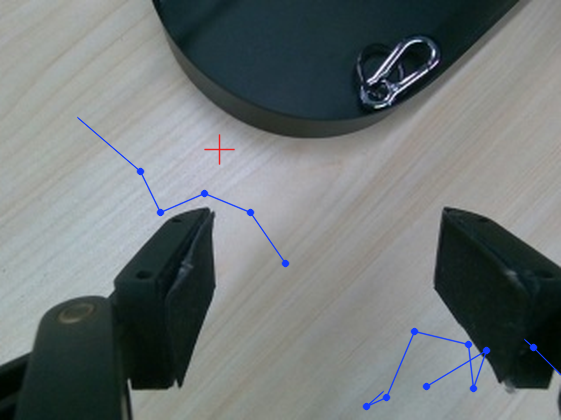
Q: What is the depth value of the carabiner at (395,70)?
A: 201 mm
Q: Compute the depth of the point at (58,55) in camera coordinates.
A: 184 mm
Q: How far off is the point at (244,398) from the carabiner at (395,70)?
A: 182 mm
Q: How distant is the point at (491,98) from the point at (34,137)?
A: 235 mm
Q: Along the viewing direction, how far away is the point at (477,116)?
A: 205 mm
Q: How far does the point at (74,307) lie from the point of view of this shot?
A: 69 mm
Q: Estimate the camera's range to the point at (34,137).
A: 180 mm
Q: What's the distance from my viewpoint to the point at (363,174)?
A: 195 mm
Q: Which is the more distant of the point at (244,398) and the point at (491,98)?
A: The point at (491,98)
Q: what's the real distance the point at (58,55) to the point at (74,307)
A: 163 mm
